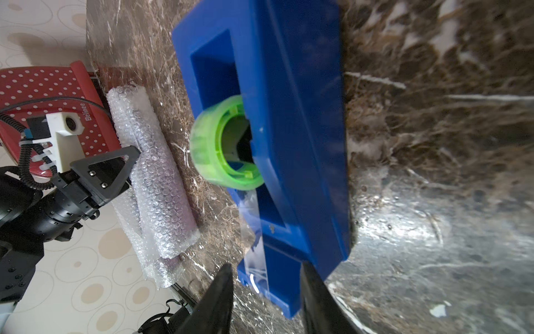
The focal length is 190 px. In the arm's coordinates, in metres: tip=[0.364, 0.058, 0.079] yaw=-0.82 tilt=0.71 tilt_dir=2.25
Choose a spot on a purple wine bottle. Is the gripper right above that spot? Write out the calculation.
Purple wine bottle: pixel (169, 184)
Spot straight below the gripper: (326, 207)
Error right in the image ≈ -0.246 m
Error up in the image ≈ -0.063 m, ignoring height (the point only appears above the landing spot because of the viewpoint)
Image right, in the arm's axes = (cos(yaw), sin(yaw)) = (cos(-0.82), sin(-0.82)) = (0.682, -0.731)
Image up, in the arm's axes = (-sin(yaw), cos(yaw)) = (0.731, 0.682)
Move = error right · image right + error up · image up = -0.246 · (0.682, -0.731) + (-0.063) · (0.731, 0.682) = (-0.214, 0.137) m
Goal = tip + move = (0.364, 0.058) + (-0.214, 0.137) = (0.150, 0.195) m
Distance to move = √((-0.214)² + 0.137²) = 0.254 m
Lined up (within 0.02 m)? 0.254 ≥ 0.02, so no
